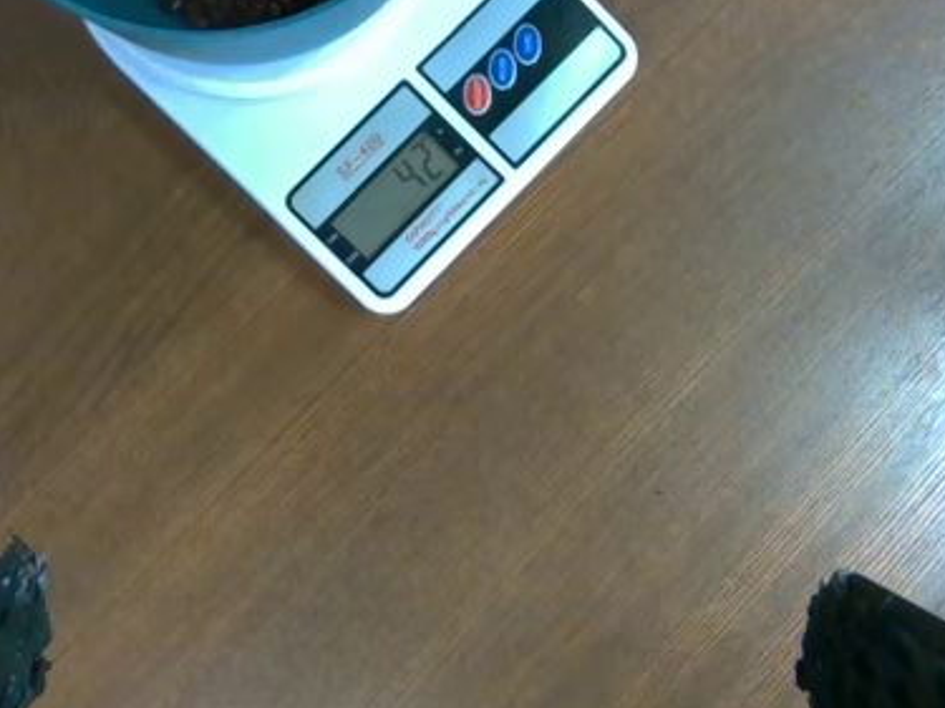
Horizontally, the white scale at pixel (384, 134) is offset from the gripper to the left.
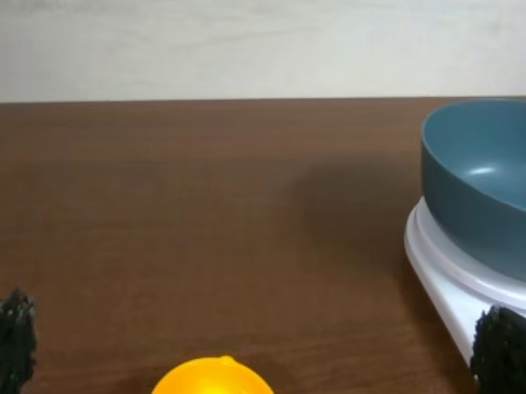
Horizontally, the yellow scoop is offset from the gripper to the left.
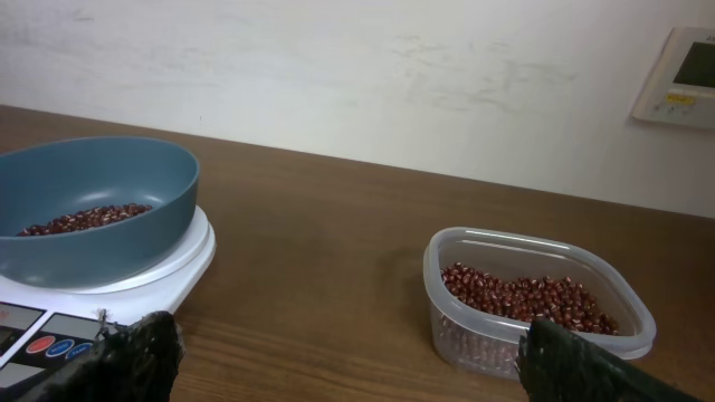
Horizontally, the scale at pixel (48, 316) is offset from the gripper to the left.
